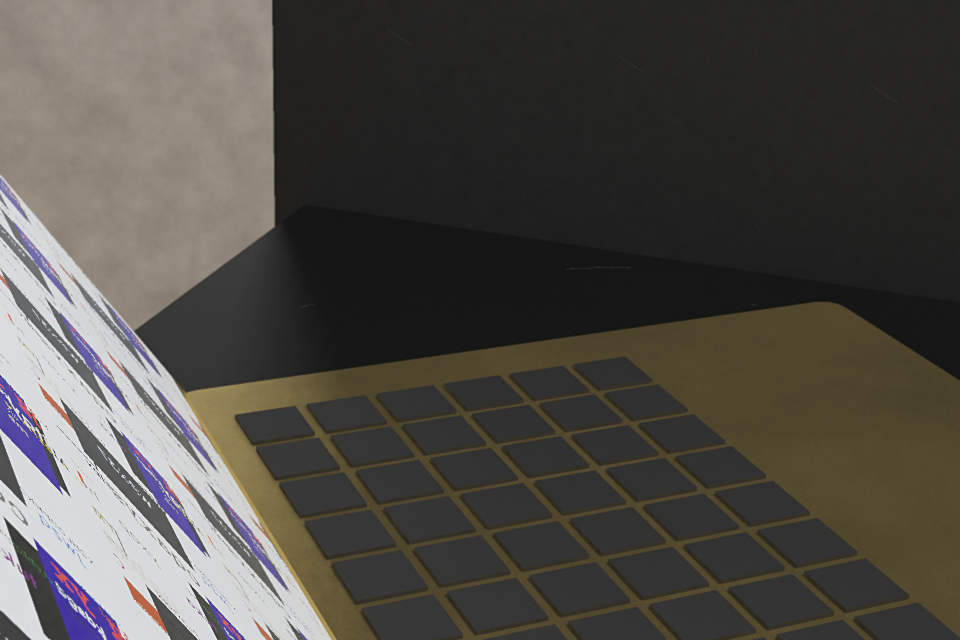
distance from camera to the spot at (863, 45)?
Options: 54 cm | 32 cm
54 cm
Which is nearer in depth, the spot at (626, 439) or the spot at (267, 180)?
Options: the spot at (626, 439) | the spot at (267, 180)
the spot at (626, 439)
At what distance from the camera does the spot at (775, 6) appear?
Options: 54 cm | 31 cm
54 cm
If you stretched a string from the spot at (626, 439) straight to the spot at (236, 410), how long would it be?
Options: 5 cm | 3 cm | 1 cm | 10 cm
10 cm
